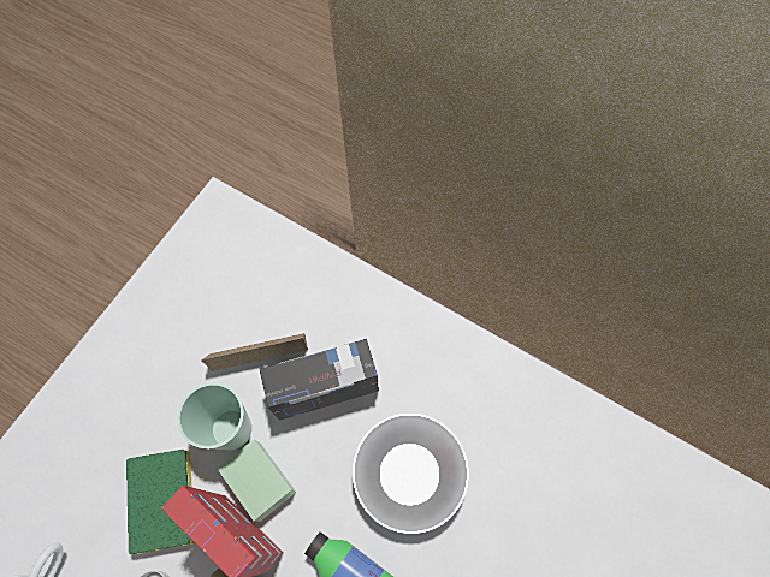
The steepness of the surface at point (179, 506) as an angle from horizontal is 0 degrees.
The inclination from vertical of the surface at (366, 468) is 45 degrees.
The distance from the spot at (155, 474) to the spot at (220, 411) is 0.103m.
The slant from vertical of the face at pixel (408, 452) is 90 degrees.
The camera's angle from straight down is 21 degrees.
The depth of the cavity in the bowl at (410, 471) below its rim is 0.035m.
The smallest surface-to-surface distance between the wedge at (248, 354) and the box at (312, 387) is 0.032m.
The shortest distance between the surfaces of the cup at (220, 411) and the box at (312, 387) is 0.026m.
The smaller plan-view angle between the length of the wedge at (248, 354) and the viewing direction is 78 degrees.
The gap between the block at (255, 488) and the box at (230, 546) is 0.006m.
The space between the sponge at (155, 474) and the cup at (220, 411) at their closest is 0.029m.
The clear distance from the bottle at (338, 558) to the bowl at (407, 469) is 0.038m.
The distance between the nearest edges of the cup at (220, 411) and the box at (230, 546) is 0.043m.
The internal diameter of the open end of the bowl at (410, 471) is 0.132m.
